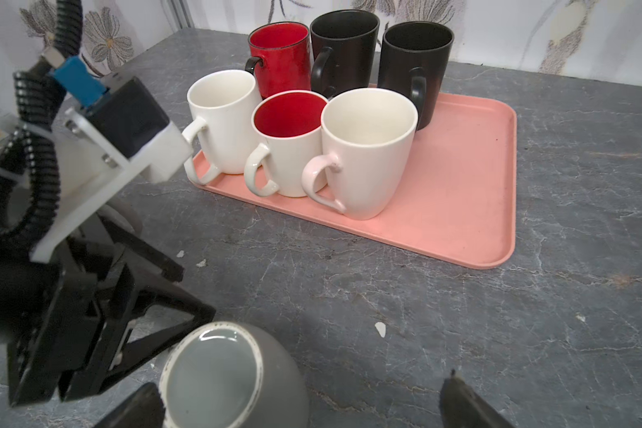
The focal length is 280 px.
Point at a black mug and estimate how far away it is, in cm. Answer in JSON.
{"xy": [398, 75], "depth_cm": 33.4}
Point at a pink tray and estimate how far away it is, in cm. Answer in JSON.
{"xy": [448, 218], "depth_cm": 29.7}
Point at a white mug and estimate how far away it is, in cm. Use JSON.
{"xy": [230, 140], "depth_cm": 32.2}
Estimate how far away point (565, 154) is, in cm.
33.8
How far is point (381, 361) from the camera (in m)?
0.228
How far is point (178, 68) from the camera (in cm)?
57.8
